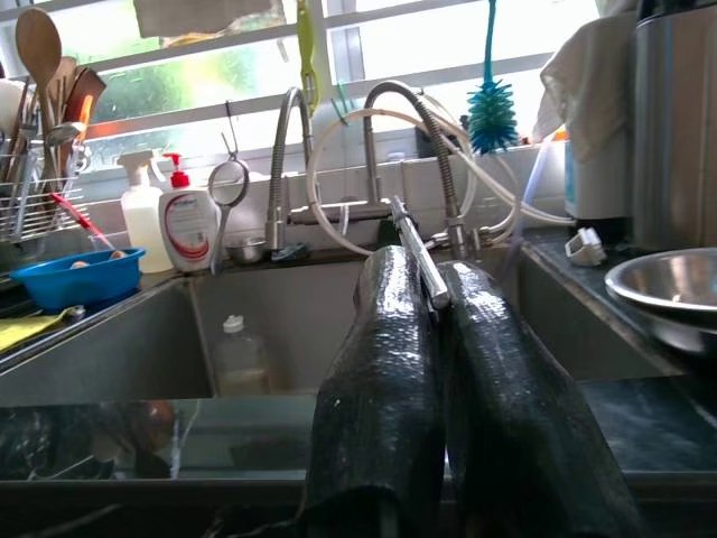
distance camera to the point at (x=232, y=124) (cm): 74
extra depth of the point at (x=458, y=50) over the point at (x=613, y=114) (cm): 20
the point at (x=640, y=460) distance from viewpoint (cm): 19
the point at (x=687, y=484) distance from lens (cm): 18
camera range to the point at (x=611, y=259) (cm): 47
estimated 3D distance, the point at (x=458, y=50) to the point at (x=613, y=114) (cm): 29
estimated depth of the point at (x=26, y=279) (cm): 57
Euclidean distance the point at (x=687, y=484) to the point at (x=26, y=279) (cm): 68
